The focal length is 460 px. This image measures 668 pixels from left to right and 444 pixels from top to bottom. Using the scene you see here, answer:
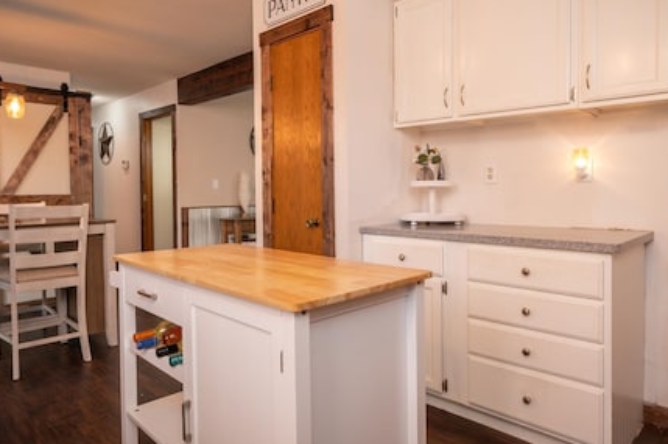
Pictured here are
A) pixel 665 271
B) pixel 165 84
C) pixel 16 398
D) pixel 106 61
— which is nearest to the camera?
pixel 665 271

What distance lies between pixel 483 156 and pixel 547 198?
0.46m

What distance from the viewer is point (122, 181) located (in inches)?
268

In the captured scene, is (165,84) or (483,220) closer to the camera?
(483,220)

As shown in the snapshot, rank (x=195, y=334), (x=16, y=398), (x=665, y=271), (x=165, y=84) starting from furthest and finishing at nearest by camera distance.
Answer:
(x=165, y=84), (x=16, y=398), (x=665, y=271), (x=195, y=334)

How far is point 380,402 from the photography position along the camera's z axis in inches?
47.5

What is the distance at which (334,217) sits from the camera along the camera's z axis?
2.66m

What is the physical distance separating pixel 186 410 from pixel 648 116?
2342 millimetres

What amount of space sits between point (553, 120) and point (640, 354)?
1234 millimetres

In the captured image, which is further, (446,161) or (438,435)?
(446,161)

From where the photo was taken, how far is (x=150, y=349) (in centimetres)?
156

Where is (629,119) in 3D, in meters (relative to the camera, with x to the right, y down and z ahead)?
(1.46, -0.51, 2.22)

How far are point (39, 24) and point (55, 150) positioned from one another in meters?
1.74

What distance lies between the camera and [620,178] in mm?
2258

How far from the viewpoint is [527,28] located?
2.20m

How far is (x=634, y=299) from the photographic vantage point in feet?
6.74

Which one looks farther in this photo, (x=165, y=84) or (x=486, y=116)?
(x=165, y=84)

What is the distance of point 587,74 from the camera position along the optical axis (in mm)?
2048

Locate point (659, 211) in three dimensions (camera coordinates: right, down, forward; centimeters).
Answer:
(155, -5, 215)

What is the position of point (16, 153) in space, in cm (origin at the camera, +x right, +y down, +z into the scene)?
(-328, -72, 478)

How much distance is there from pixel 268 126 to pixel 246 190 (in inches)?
124

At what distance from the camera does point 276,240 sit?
3031 mm

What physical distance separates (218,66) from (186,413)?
14.2 ft
